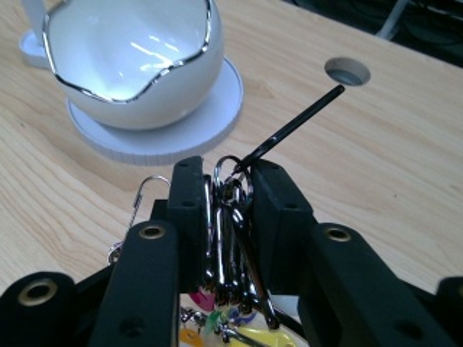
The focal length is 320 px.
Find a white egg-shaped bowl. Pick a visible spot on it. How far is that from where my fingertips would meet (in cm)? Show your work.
Where the fingertips would meet: at (225, 191), depth ~ 11.2 cm
White egg-shaped bowl: at (102, 51), depth ~ 27.3 cm
Ahead = object depth - fingertip depth = 27.3 - 11.2 = 16.1 cm
Right of the fingertips ~ -9.5 cm
Down from the fingertips ~ -11.3 cm
Total distance = sqrt(ahead**2 + right**2 + down**2) = sqrt(16.1**2 + (-9.5)**2 + (-11.3)**2) = 21.8 cm
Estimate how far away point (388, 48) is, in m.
0.370
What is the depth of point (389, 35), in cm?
139.7
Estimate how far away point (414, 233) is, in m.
0.239
